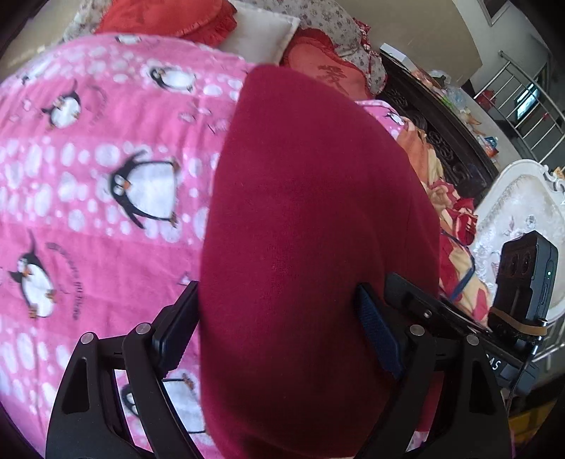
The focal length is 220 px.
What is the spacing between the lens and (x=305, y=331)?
0.297 feet

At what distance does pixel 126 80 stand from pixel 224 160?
0.492ft

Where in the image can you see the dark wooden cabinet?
[453,119]

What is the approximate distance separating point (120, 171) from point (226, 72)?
172 mm

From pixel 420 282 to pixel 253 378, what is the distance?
0.458 feet

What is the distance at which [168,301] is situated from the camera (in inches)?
4.59

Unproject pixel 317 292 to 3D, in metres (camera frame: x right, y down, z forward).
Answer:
(0.017, 0.028, 0.096)

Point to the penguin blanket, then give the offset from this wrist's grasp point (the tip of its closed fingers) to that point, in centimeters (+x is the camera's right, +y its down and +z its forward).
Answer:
(106,219), offset (-11.2, -4.2, -2.3)

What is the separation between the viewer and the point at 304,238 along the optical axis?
9.6 centimetres

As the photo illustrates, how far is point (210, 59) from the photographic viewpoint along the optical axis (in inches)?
7.92

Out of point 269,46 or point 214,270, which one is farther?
point 269,46

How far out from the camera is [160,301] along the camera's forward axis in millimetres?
114

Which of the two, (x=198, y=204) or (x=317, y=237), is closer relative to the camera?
(x=317, y=237)

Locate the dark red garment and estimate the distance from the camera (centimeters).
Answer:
(311, 226), 9.8 centimeters

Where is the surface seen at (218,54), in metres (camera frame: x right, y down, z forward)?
(-0.084, -0.244, 0.217)

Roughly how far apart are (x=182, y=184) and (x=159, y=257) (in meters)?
0.050

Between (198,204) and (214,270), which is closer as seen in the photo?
(214,270)

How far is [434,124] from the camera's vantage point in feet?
2.491

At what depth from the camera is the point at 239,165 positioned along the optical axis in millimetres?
101

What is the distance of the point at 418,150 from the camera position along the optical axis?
36.5cm
